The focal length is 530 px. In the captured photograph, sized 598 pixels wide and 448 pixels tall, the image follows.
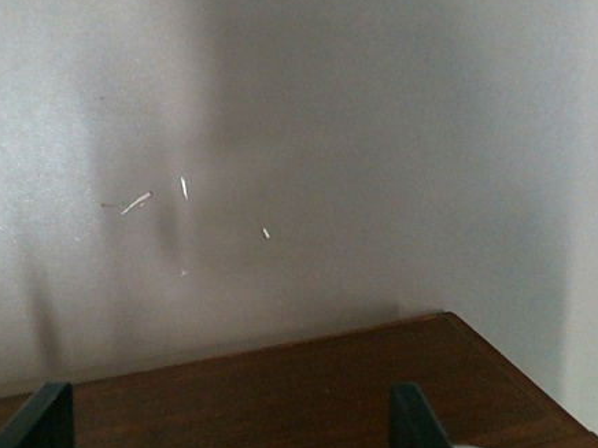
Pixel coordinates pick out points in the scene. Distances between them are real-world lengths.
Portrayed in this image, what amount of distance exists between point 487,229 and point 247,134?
0.146 meters

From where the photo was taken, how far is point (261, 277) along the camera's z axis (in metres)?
0.277

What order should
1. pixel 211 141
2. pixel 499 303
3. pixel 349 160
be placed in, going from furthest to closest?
pixel 499 303 > pixel 349 160 > pixel 211 141

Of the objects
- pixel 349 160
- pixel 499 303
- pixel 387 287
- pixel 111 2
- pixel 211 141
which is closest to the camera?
pixel 111 2

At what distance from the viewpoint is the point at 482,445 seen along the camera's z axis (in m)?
0.211

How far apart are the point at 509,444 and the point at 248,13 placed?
21.0cm

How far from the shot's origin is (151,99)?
0.779 ft

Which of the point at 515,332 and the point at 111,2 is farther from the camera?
the point at 515,332

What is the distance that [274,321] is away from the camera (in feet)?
0.938

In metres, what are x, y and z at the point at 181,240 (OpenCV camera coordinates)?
(-0.058, 0.008, 0.260)

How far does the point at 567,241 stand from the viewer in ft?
1.048

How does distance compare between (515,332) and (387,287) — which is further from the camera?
(515,332)

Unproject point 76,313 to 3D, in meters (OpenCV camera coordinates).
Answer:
(-0.110, 0.044, 0.257)

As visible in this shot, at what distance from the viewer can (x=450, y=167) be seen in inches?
11.28

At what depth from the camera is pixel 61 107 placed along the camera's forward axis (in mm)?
228

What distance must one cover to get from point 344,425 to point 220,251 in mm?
100

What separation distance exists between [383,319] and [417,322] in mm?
18

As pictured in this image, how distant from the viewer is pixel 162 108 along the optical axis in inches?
9.45

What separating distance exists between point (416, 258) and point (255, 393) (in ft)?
0.377

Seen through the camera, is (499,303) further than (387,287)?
Yes

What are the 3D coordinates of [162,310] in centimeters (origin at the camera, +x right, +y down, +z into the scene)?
(-6.9, 4.4, 26.8)

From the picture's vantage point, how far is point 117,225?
250mm

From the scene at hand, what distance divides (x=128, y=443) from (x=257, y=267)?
0.331 feet
